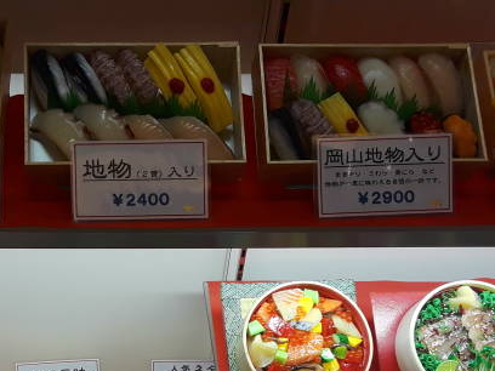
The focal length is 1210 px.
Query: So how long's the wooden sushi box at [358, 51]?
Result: 0.203 meters
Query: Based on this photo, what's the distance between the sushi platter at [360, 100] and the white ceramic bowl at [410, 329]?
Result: 0.275 meters
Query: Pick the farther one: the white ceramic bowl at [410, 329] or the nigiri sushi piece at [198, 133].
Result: the white ceramic bowl
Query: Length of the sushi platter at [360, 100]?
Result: 0.204 meters
